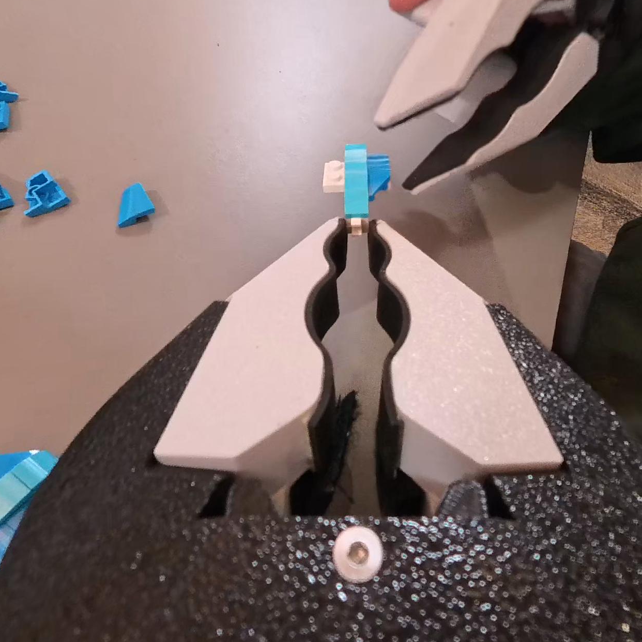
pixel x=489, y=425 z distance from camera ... 7.0 cm
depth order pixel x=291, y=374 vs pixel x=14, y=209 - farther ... Pixel x=14, y=209
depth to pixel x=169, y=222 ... 18.4 cm
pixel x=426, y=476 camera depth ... 7.4 cm
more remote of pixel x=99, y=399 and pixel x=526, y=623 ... Pixel x=99, y=399
